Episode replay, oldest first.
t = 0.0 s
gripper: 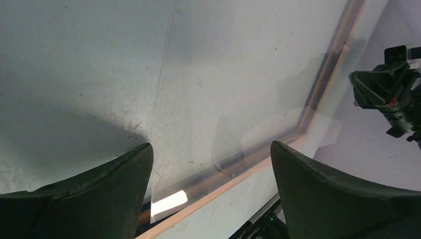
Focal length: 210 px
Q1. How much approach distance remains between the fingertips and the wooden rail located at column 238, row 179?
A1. Roughly 2.4 cm ahead of the tips.

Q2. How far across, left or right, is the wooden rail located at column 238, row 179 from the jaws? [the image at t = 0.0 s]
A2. Looks like 3.3 cm to the right.

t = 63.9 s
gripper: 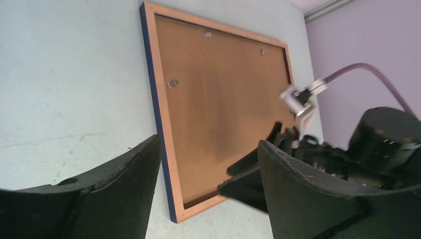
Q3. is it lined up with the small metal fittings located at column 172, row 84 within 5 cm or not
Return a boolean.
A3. false

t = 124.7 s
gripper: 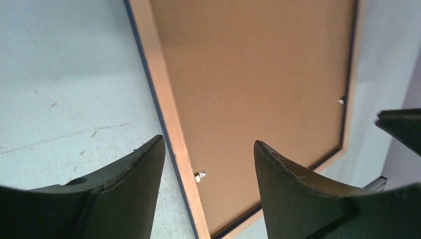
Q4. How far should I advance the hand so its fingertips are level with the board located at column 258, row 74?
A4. About 12.8 cm, forward only.

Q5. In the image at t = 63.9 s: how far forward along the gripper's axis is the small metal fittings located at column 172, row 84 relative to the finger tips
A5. 18.7 cm or so.

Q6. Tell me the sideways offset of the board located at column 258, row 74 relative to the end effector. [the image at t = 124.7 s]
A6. Should be 6.0 cm to the right.

